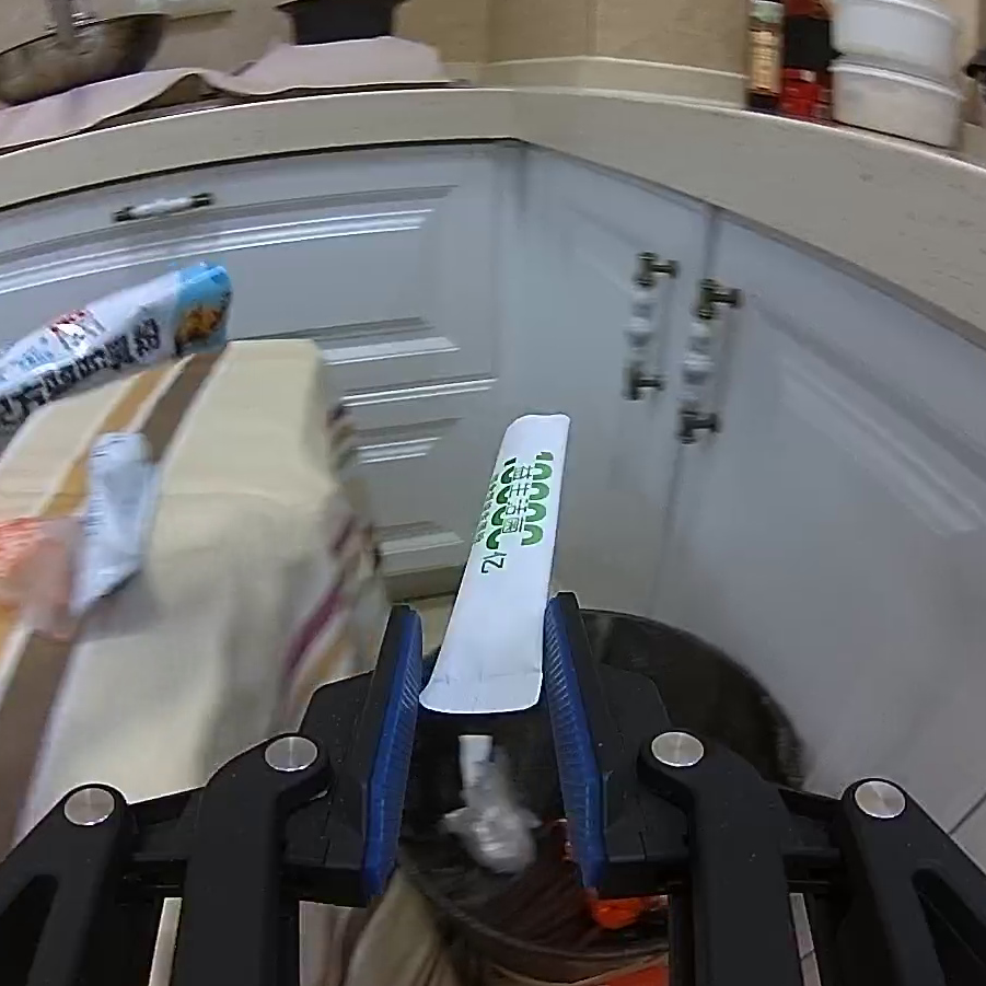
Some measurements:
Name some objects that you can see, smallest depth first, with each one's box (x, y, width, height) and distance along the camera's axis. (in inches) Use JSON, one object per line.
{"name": "crumpled plastic wrapper", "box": [442, 734, 98, 140], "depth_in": 16.4}
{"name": "white plastic container", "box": [831, 58, 131, 91], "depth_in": 23.2}

